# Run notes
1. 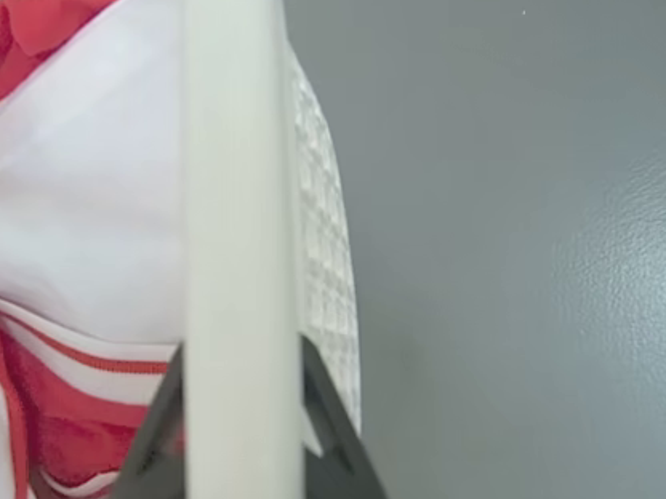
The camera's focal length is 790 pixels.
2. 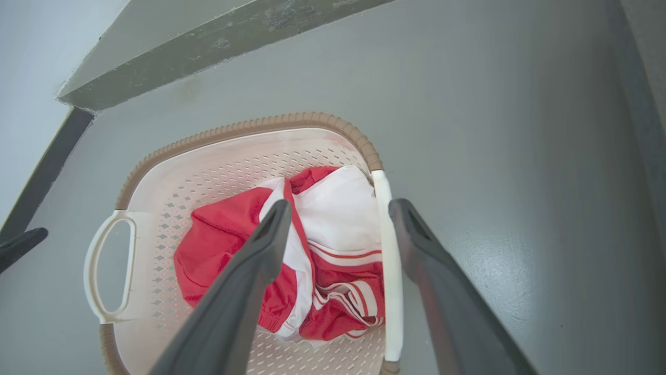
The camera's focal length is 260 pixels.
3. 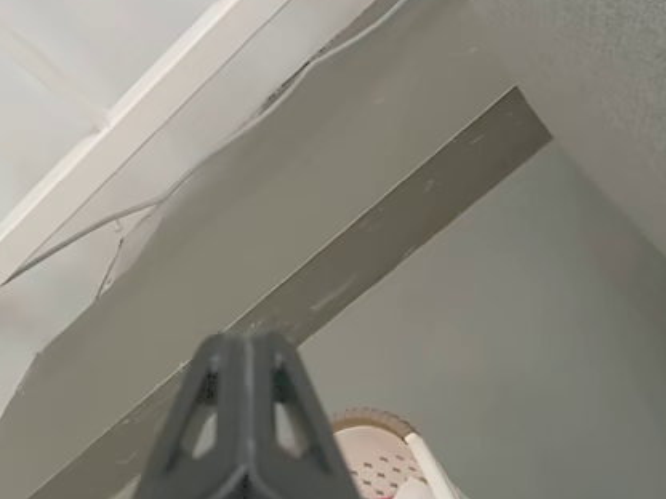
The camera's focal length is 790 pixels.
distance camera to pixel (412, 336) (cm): 70.3
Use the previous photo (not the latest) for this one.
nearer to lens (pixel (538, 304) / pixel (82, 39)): pixel (538, 304)
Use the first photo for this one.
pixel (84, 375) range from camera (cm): 16.8
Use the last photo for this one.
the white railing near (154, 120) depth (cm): 76.9
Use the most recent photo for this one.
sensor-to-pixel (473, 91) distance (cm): 73.7
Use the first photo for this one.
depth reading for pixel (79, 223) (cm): 16.6
